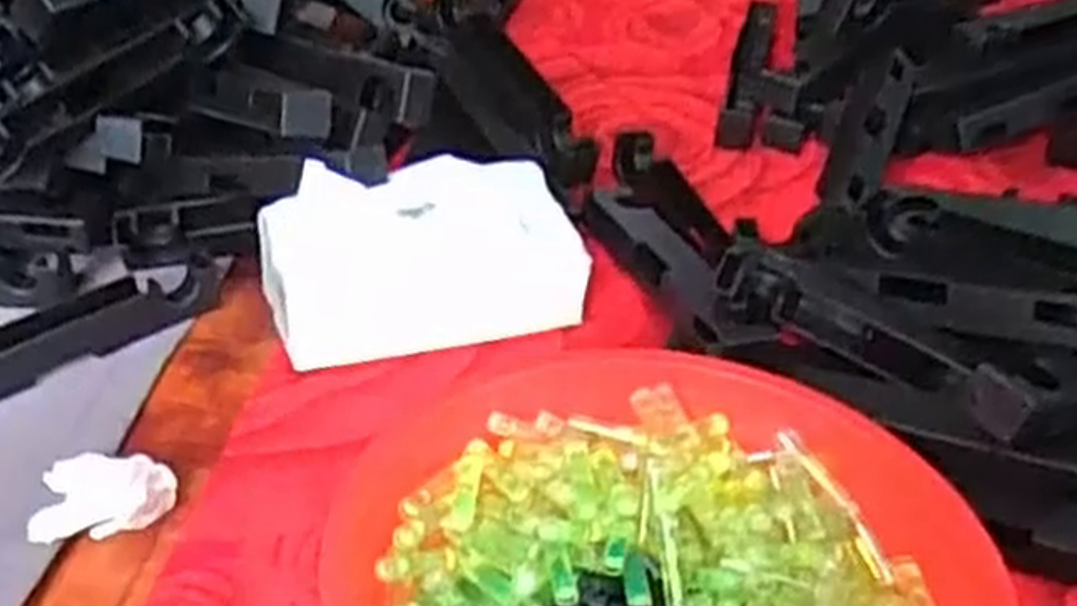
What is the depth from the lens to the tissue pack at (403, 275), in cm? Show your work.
Opposite edges: (261, 282), (579, 232)
Physical size parallel to the image plane ≈ 17.5 cm
Size in pixels = √((579 - 261)² + (282 - 232)²) = 322 px
Focal length ≈ 1240 px
Distance from the camera = focal length · physical size / size in pixels = 1240 · 17.5 / 322 = 67.4 cm
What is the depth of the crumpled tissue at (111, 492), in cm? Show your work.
Opposite edges: (31, 515), (175, 505)
Physical size parallel to the image plane ≈ 6.7 cm
Size in pixels = √((175 - 31)² + (515 - 505)²) = 144 px
Distance from the camera = focal length · physical size / size in pixels = 1240 · 6.7 / 144 = 57.7 cm
